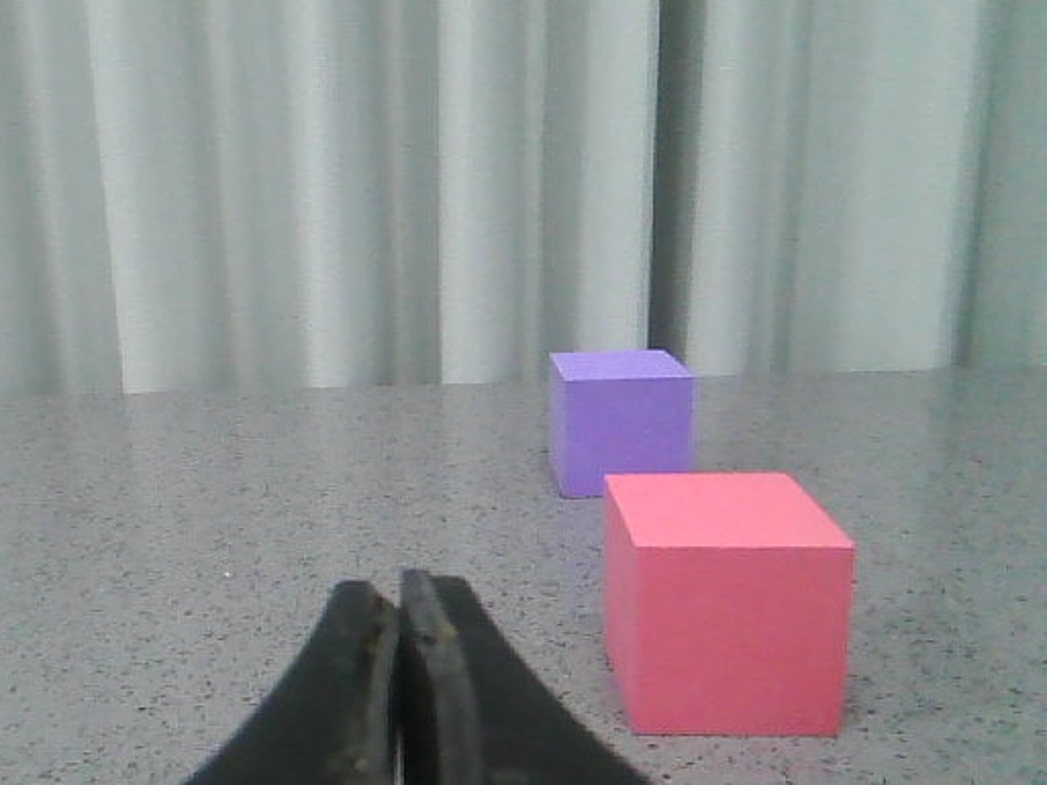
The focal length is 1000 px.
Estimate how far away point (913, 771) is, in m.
0.278
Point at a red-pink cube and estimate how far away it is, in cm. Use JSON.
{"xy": [727, 604], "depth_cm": 28.5}
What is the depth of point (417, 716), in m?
0.103
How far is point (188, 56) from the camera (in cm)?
68.6
